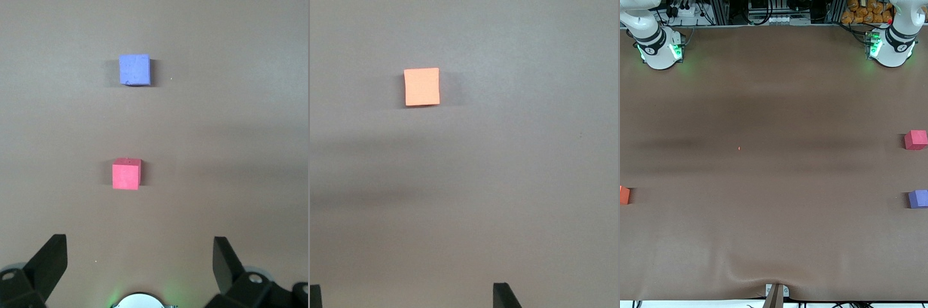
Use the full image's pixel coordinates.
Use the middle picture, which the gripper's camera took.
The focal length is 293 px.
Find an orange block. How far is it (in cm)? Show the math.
Position in the image: (421, 87)
Edge pixels: (421, 68), (423, 105)
Size in the image = √((423 − 421)² + (105 − 68)²) = 37 px
True size ≈ 6.2 cm
Distance from the camera = focal length × true size ÷ size in the image = 293 × 6.2 ÷ 37 = 49.1 cm
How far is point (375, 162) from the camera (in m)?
0.593
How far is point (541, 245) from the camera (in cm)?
63.5
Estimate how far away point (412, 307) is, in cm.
68.6
